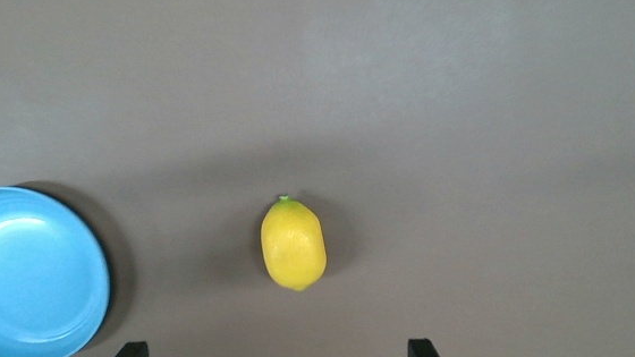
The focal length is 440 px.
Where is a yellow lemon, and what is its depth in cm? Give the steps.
Location: (294, 243)
Edge pixels: (284, 195), (300, 290)
Size in the image = √((300 − 284)² + (290 − 195)²) = 96 px
Physical size ≈ 9.1 cm
Distance = focal length × physical size ÷ size in the image = 440 × 9.1 ÷ 96 = 41.7 cm
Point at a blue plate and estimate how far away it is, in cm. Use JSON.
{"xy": [20, 275], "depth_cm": 46.5}
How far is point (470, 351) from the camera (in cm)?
46.4
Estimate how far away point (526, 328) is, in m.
0.457
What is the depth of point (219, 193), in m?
0.450
